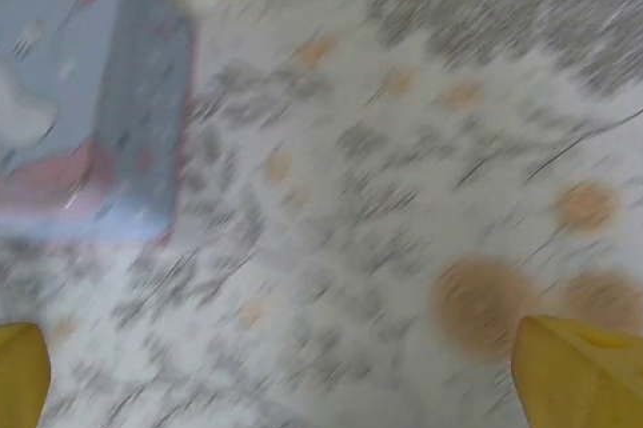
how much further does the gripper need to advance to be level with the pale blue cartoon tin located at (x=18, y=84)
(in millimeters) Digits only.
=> 138
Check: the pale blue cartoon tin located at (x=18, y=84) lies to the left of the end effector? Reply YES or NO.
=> YES
